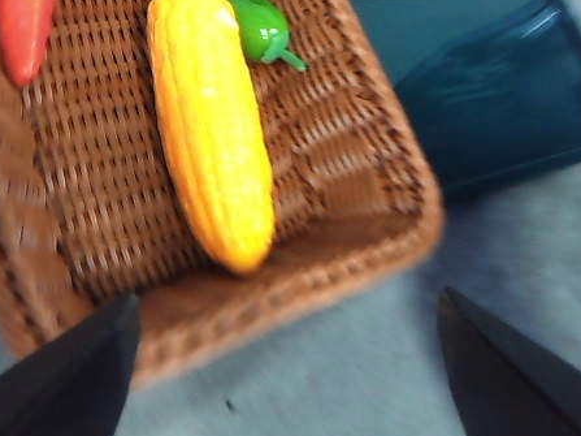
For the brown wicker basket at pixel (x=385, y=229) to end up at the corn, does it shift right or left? left
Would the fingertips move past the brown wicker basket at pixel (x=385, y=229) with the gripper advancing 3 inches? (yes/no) no
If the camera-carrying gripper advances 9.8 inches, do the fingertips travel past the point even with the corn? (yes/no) yes
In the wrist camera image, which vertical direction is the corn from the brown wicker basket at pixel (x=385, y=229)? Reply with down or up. up
